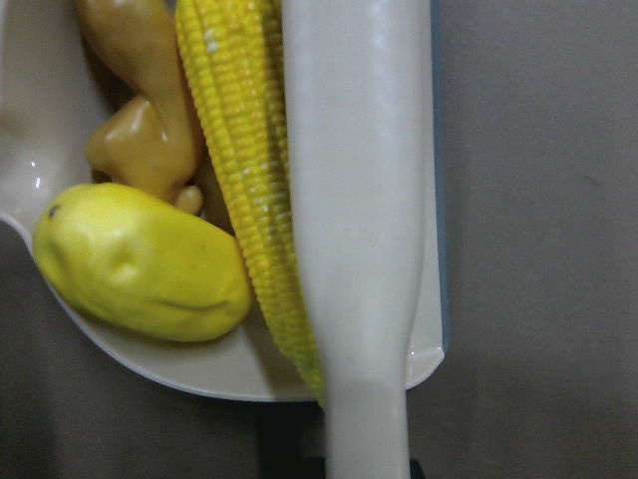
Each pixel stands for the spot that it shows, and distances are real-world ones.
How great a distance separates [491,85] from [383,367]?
162 mm

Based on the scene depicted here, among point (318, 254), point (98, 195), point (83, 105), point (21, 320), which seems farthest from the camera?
point (21, 320)

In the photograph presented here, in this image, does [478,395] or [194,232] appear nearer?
[194,232]

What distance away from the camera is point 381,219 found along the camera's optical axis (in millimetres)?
118

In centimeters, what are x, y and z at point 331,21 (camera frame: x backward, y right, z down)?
(-12.0, 0.3, -5.6)

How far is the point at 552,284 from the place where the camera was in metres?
0.233

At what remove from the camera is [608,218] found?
0.225 metres

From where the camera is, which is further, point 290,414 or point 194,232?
point 290,414

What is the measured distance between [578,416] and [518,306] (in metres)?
0.068

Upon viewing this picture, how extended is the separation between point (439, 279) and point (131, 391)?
0.602 feet

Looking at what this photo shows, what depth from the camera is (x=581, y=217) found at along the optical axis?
0.744 feet

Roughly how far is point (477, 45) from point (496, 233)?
9.1 cm

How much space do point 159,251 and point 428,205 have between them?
0.129 m

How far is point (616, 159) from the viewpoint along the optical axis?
22.1 cm

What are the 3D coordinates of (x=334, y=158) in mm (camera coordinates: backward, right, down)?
(-120, 4, -21)

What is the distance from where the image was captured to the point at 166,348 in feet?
0.674

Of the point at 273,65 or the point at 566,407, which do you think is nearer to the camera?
the point at 273,65

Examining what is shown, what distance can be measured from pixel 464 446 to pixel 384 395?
16.4 centimetres

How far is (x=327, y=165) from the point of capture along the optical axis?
0.120 m

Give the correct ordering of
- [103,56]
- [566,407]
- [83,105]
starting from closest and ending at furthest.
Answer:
[103,56] → [83,105] → [566,407]

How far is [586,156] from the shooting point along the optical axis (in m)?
0.222

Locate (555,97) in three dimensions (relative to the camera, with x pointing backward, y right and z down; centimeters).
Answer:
(-21.9, 11.2, -6.7)

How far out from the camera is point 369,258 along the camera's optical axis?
0.118 metres
